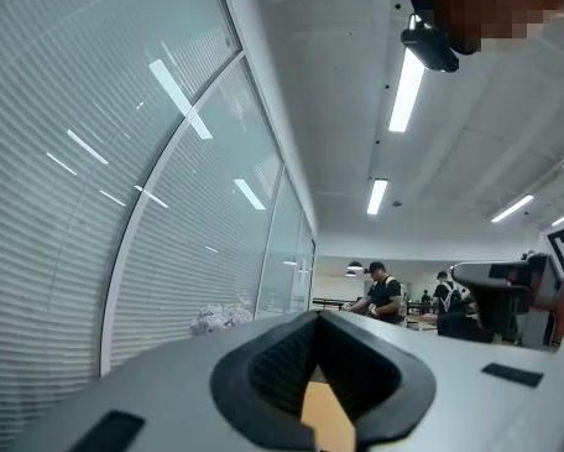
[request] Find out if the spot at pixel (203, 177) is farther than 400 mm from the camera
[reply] Yes
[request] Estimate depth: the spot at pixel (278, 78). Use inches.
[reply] 56.1 in
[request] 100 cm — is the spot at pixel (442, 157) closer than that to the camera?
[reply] No
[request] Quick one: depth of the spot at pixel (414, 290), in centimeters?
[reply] 449.8 cm
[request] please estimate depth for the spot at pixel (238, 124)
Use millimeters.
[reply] 1008 mm
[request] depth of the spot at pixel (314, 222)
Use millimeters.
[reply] 3693 mm
